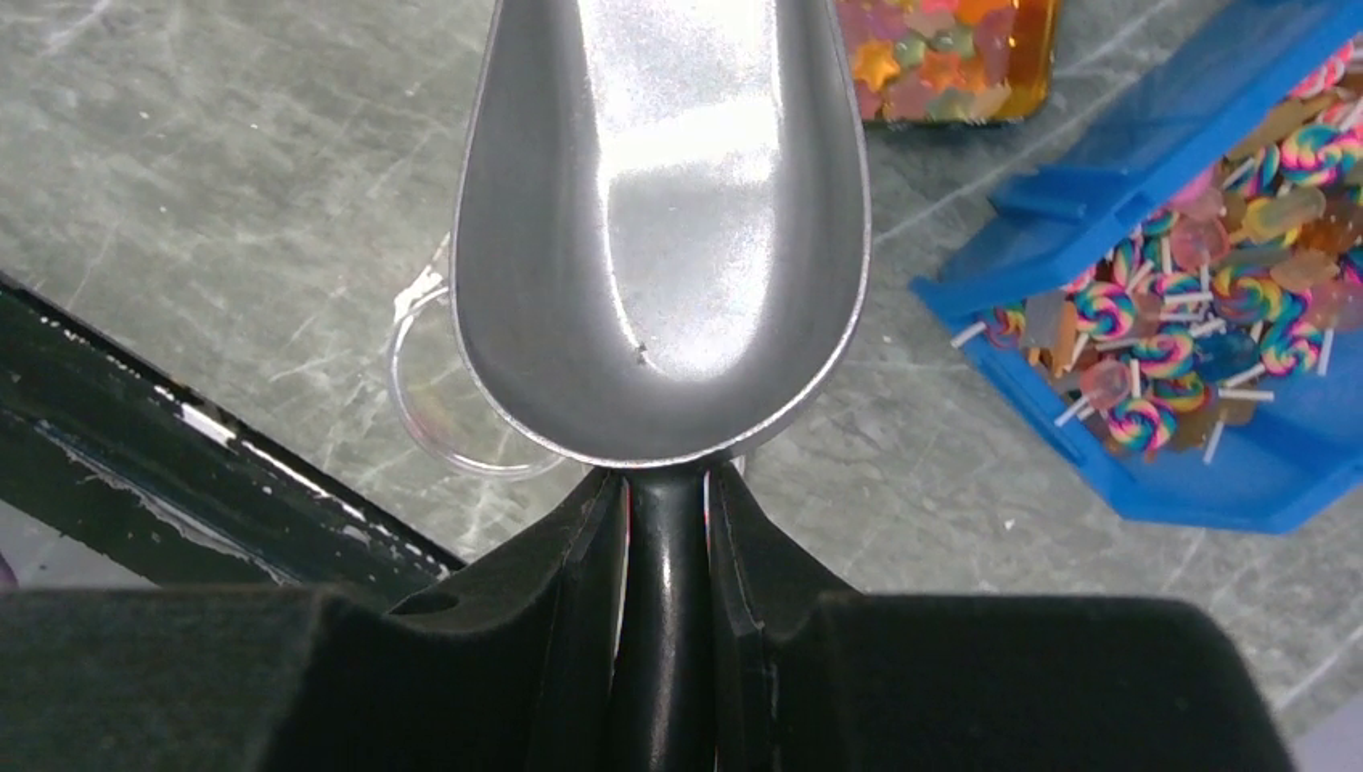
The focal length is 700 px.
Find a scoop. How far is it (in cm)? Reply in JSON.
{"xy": [659, 258], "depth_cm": 15.2}
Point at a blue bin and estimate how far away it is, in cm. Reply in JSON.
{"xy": [1285, 467], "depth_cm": 27.9}
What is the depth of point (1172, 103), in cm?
27.4
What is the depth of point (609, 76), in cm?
15.1
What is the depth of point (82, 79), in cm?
33.2
